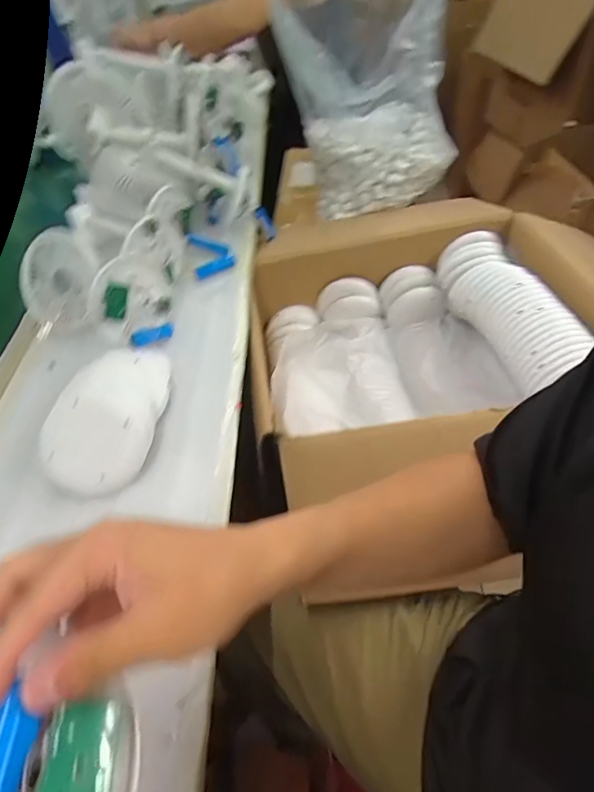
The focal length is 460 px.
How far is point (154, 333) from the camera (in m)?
0.587
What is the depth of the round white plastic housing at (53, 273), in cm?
63.4
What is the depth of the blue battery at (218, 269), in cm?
70.8
